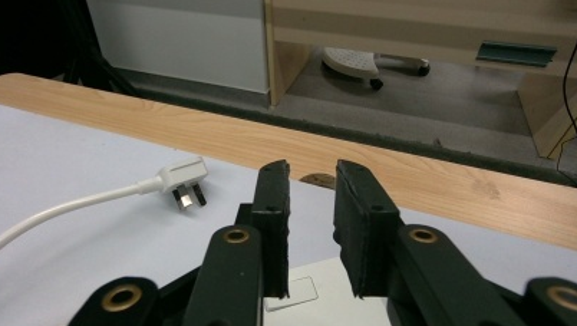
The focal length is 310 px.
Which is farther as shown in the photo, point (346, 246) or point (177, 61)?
point (177, 61)

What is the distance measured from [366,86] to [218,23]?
0.84 meters

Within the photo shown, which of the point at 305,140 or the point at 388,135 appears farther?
the point at 388,135

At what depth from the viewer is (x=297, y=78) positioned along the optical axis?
1.81 meters

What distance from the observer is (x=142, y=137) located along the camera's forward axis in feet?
1.20

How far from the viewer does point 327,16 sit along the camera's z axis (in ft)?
4.11

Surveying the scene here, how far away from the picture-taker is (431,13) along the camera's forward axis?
112.2 cm

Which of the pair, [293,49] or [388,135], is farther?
[293,49]

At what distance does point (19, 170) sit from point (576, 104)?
156.8 centimetres

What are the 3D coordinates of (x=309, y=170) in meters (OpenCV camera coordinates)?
(0.021, 0.007, 0.320)

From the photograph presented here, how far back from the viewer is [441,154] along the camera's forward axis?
1.30 metres

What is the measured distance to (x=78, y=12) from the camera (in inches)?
46.52

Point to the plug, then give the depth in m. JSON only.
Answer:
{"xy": [184, 180], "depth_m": 0.236}

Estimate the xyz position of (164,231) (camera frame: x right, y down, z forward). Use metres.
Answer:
(-0.095, 0.053, 0.236)

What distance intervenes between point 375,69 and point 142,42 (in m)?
1.20

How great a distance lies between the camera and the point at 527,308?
58 millimetres

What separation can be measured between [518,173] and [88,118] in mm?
1423

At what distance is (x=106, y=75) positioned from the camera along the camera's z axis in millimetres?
1357
